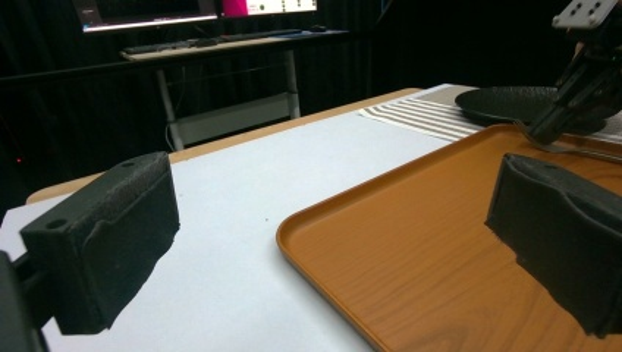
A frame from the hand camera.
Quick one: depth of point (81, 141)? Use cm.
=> 179.3 centimetres or so.
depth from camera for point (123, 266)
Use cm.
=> Somewhere near 7.2 centimetres.
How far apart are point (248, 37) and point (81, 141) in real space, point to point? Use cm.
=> It comes to 114.5 centimetres.
